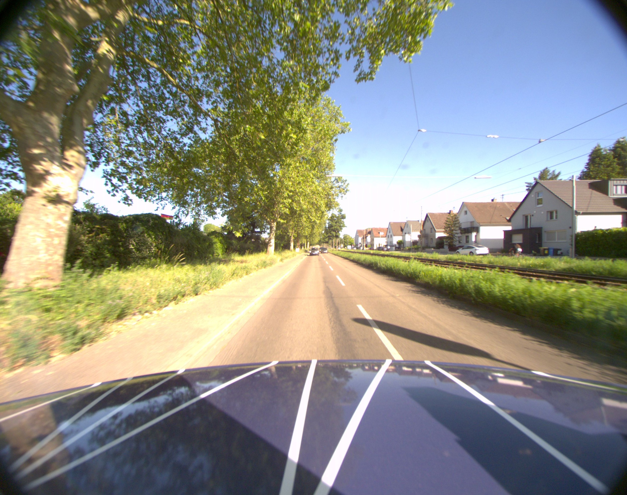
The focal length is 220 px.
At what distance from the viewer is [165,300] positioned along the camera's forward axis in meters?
4.90

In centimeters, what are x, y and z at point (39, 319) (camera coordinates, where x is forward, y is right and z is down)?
(327, -408, 103)

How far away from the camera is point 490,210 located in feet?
140

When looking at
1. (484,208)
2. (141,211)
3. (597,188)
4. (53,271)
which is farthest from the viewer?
(484,208)

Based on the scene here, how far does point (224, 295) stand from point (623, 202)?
4403 cm

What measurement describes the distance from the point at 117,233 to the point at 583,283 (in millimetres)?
21074

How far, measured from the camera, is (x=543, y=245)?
29.4 m

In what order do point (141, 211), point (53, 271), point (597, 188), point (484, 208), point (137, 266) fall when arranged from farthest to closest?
point (484, 208), point (597, 188), point (141, 211), point (137, 266), point (53, 271)

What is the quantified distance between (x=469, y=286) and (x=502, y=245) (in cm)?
4592

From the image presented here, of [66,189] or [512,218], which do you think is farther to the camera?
[512,218]

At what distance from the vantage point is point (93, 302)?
408 cm

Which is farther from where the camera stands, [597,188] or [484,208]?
[484,208]

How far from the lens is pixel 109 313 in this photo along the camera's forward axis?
3.54 metres

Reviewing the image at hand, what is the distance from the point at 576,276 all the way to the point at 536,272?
1976 millimetres

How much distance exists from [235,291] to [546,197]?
40.4 metres

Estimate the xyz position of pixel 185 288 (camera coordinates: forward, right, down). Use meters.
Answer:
(6.13, -3.59, 1.07)

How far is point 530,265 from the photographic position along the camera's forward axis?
45.0 ft

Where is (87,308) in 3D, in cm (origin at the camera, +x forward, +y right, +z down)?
(379, -391, 101)

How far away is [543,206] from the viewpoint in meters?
29.4

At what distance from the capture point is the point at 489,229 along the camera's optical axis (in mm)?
40564

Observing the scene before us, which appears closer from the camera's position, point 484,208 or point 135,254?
point 135,254

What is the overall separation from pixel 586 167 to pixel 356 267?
171ft

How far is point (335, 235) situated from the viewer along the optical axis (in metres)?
56.2
